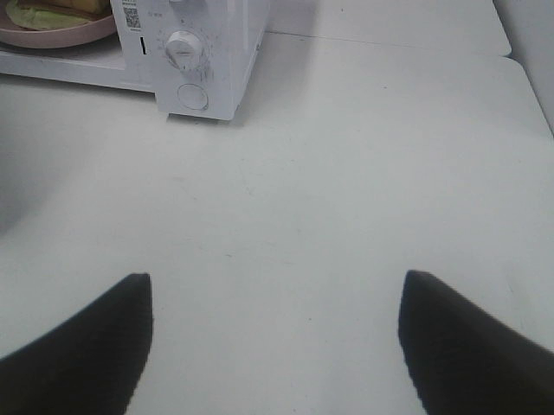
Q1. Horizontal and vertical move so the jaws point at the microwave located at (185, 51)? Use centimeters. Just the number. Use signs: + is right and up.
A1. [-8.5, 4.8]

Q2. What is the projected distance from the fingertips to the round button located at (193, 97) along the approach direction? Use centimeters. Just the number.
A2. 40.8

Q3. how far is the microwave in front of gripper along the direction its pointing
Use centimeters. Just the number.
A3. 36.2

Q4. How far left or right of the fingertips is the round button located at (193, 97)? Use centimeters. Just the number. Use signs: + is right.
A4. -8.8

